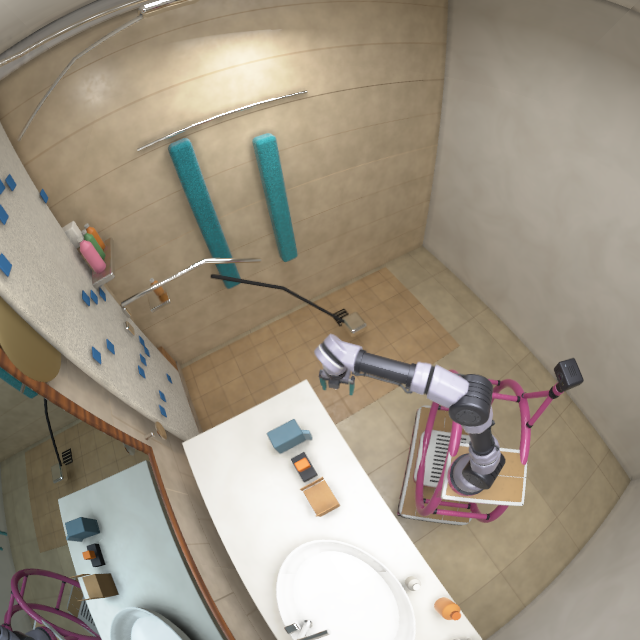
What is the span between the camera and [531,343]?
2.43 meters

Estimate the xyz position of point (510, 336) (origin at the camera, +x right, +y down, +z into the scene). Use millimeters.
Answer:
(1728, 150, 2591)

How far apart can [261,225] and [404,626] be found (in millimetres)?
2406

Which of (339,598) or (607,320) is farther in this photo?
(607,320)

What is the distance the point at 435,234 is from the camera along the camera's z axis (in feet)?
9.99

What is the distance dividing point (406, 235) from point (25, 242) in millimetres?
3026

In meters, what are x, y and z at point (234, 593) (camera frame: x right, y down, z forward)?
(-0.437, 1.397, 1.200)

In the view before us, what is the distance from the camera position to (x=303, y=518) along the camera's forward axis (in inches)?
47.40

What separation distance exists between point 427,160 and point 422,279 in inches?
45.29

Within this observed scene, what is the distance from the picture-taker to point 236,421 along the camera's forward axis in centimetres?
149.2

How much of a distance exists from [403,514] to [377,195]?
2363 mm

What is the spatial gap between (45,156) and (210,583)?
87.26 inches

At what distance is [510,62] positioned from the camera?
1336mm

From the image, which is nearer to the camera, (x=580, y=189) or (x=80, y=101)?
(x=80, y=101)

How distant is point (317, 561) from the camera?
3.535 feet

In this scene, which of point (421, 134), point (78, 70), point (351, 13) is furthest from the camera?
point (421, 134)

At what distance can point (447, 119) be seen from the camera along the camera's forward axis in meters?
2.11

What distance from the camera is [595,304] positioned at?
166.7 cm

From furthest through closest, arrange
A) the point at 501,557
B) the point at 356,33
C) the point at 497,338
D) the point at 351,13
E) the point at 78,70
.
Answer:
the point at 497,338, the point at 501,557, the point at 356,33, the point at 351,13, the point at 78,70

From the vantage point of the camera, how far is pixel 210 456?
1393 millimetres

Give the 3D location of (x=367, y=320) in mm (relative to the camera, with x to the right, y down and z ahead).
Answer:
(417, 4, 2827)

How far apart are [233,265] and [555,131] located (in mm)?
2319
